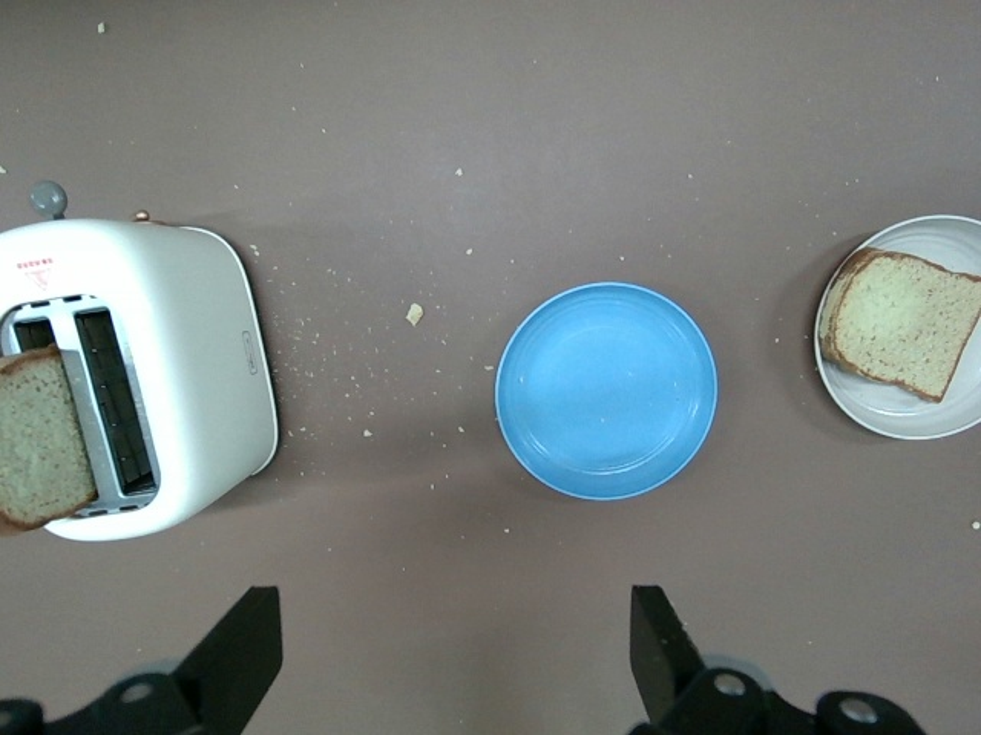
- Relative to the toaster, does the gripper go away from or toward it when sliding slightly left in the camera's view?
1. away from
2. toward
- 2. toward
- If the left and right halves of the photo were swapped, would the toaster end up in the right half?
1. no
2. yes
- 2. yes
